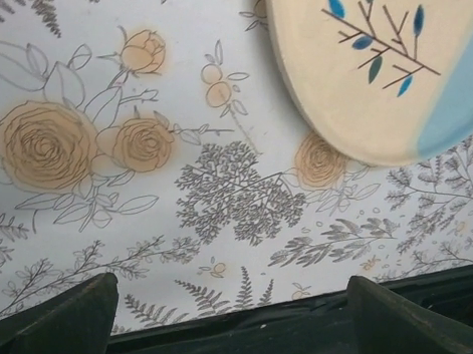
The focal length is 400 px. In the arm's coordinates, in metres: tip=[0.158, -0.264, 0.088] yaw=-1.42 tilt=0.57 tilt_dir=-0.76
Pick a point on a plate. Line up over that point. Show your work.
Plate: pixel (396, 74)
Going straight down, the gripper lands at: (169, 206)
Gap right in the image: about 0.127 m
Gap up in the image: about 0.059 m
Image right, in the arm's axes = (cos(yaw), sin(yaw)) = (cos(-1.42), sin(-1.42)) = (0.150, -0.989)
Image up, in the arm's axes = (-sin(yaw), cos(yaw)) = (0.989, 0.150)
Move = gap right * image right + gap up * image up = 0.127 * (0.150, -0.989) + 0.059 * (0.989, 0.150) = (0.077, -0.117) m
New position = tip + move = (0.158, -0.264) + (0.077, -0.117) = (0.235, -0.381) m
Distance to move = sqrt(0.077^2 + (-0.117)^2) = 0.140 m
Lined up before moving (within 0.02 m)? 0.140 >= 0.02, so no
